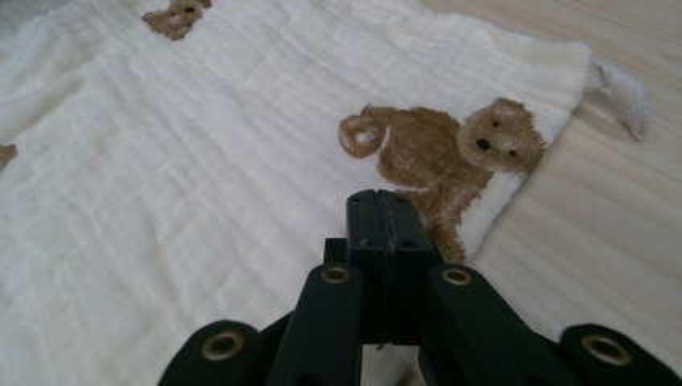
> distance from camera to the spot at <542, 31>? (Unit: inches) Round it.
6
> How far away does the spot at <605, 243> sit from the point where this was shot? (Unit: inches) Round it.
4
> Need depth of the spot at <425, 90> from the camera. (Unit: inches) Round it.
6
